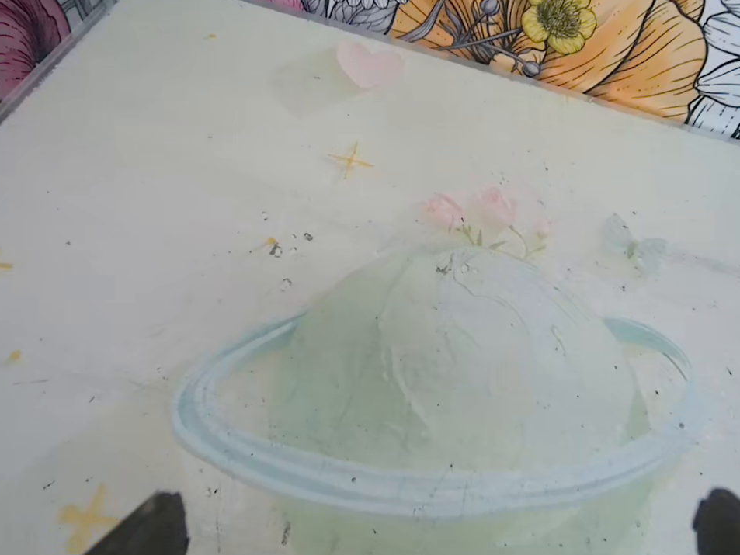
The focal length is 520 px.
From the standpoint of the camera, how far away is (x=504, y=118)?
371 mm

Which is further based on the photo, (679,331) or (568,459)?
(679,331)

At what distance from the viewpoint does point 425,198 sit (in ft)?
1.087

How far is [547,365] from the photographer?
0.280 metres

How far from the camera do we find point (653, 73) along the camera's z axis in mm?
387

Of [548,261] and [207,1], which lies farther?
[207,1]

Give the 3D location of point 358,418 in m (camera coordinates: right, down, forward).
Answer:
(-0.003, 0.063, 0.263)

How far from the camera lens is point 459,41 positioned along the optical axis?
1.381ft

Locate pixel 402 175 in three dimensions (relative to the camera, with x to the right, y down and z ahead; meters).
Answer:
(0.023, -0.064, 0.338)

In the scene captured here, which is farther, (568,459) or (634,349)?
(634,349)

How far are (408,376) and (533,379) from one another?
0.221 feet

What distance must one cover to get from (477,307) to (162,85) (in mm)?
247

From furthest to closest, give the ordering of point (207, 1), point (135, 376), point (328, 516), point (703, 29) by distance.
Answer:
point (207, 1), point (703, 29), point (135, 376), point (328, 516)

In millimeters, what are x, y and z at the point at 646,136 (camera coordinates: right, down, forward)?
(217, -103, 374)

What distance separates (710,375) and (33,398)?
34.4cm

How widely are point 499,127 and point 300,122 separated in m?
0.141

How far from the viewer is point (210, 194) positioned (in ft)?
1.053

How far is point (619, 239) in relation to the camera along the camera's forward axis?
0.325 m

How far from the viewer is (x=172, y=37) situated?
0.384 metres

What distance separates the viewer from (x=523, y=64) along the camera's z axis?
16.48 inches

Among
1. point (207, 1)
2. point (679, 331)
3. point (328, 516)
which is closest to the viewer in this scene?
point (328, 516)

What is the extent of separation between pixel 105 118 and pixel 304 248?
150mm

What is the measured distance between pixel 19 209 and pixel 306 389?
0.180 meters
